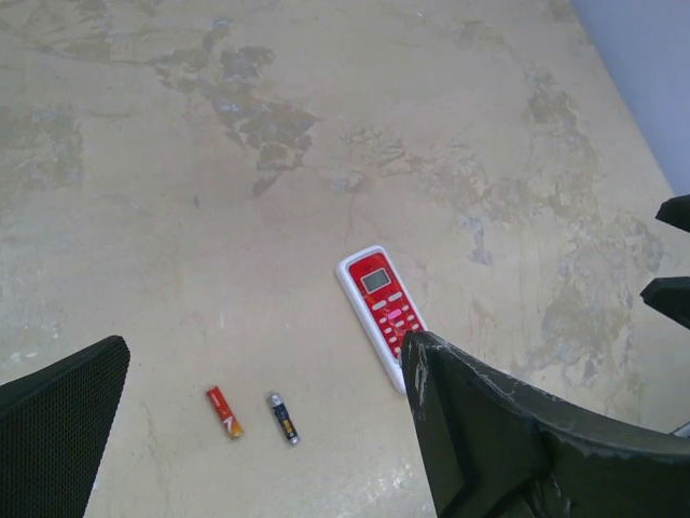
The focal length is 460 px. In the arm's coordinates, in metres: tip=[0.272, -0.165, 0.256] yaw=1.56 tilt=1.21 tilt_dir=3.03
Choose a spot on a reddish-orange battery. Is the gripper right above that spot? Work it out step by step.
Reddish-orange battery: pixel (216, 396)
Spot straight below the gripper: (197, 394)
Gap right in the image ≈ 0.014 m
Gap up in the image ≈ -0.002 m
Image right, in the arm's axes = (cos(yaw), sin(yaw)) = (cos(1.56), sin(1.56)) = (0.011, 1.000)
Image up, in the arm's axes = (-sin(yaw), cos(yaw)) = (-1.000, 0.011)
Move = gap right · image right + gap up · image up = 0.014 · (0.011, 1.000) + (-0.002) · (-1.000, 0.011) = (0.002, 0.014) m
Target = tip + move = (0.272, -0.165) + (0.002, 0.014) = (0.274, -0.151) m
Distance to move = √(0.002² + 0.014²) = 0.014 m
Lined up (within 0.02 m)? 0.014 < 0.02, so yes
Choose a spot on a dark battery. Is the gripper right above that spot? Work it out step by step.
Dark battery: pixel (279, 410)
Spot straight below the gripper: (197, 394)
Gap right in the image ≈ 0.066 m
Gap up in the image ≈ -0.011 m
Image right, in the arm's axes = (cos(yaw), sin(yaw)) = (cos(1.56), sin(1.56)) = (0.011, 1.000)
Image up, in the arm's axes = (-sin(yaw), cos(yaw)) = (-1.000, 0.011)
Move = gap right · image right + gap up · image up = 0.066 · (0.011, 1.000) + (-0.011) · (-1.000, 0.011) = (0.012, 0.066) m
Target = tip + move = (0.272, -0.165) + (0.012, 0.066) = (0.284, -0.099) m
Distance to move = √(0.012² + 0.066²) = 0.067 m
Lined up (within 0.02 m)? 0.067 ≥ 0.02, so no
